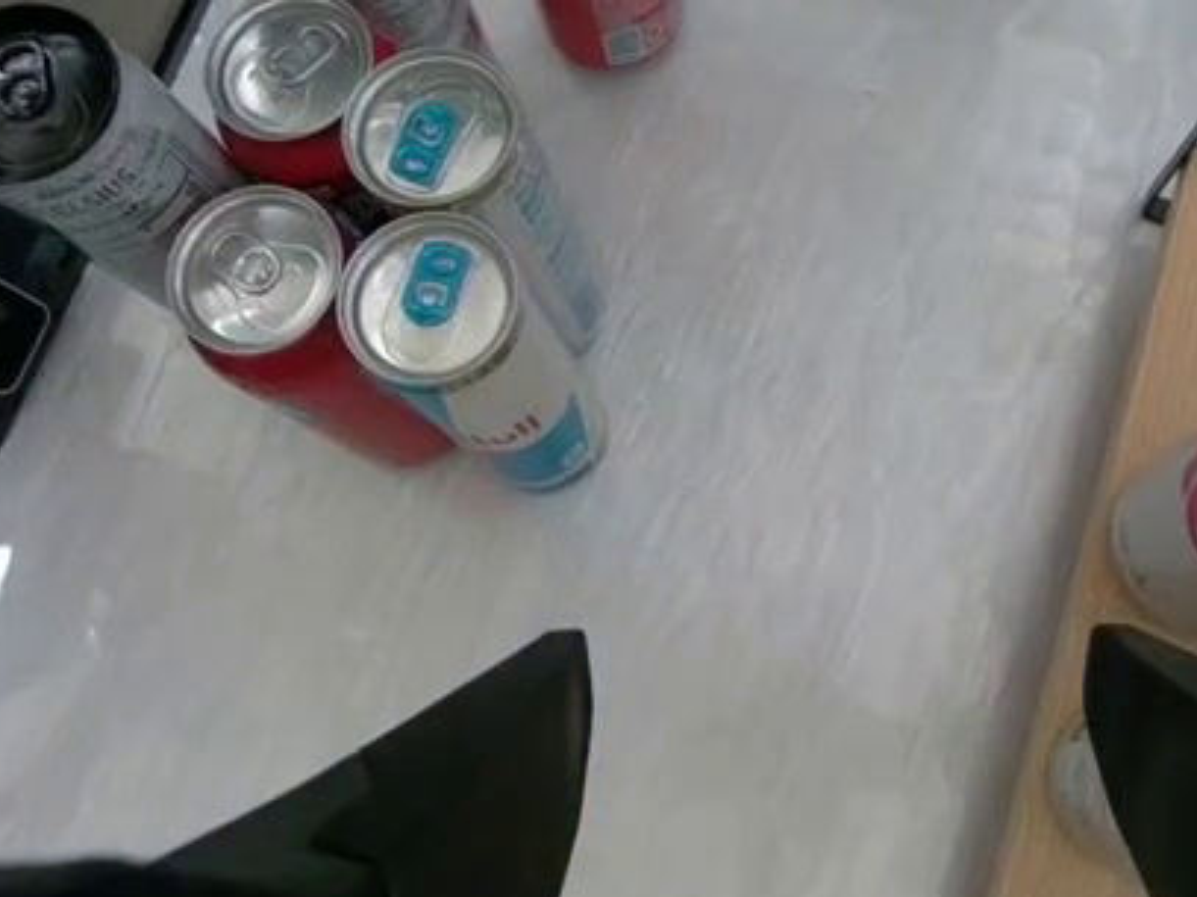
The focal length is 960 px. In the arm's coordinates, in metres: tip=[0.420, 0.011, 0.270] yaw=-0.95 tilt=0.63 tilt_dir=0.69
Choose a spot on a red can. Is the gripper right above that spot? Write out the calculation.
Red can: pixel (254, 277)
Where the gripper would land: (803, 761)
Gap right in the image ≈ -0.163 m
Gap up in the image ≈ 0.134 m
Image right, in the arm's axes = (cos(yaw), sin(yaw)) = (cos(-0.95), sin(-0.95)) = (0.582, -0.813)
Image up, in the arm's axes = (-sin(yaw), cos(yaw)) = (0.813, 0.582)
Move = gap right × image right + gap up × image up = -0.163 × (0.582, -0.813) + 0.134 × (0.813, 0.582) = (0.014, 0.211) m
Goal = tip + move = (0.420, 0.011) + (0.014, 0.211) = (0.434, 0.222) m
Length of the move = √(0.014² + 0.211²) = 0.211 m
Lined up (within 0.02 m)? 0.211 ≥ 0.02, so no
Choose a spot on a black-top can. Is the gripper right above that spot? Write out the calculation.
Black-top can: pixel (57, 122)
Where the gripper would land: (803, 761)
Gap right in the image ≈ -0.204 m
Gap up in the image ≈ 0.163 m
Image right, in the arm's axes = (cos(yaw), sin(yaw)) = (cos(-0.95), sin(-0.95)) = (0.582, -0.813)
Image up, in the arm's axes = (-sin(yaw), cos(yaw)) = (0.813, 0.582)
Move = gap right × image right + gap up × image up = -0.204 × (0.582, -0.813) + 0.163 × (0.813, 0.582) = (0.014, 0.261) m
Goal = tip + move = (0.420, 0.011) + (0.014, 0.261) = (0.434, 0.272) m
Length of the move = √(0.014² + 0.261²) = 0.261 m
Lined up (within 0.02 m)? 0.261 ≥ 0.02, so no
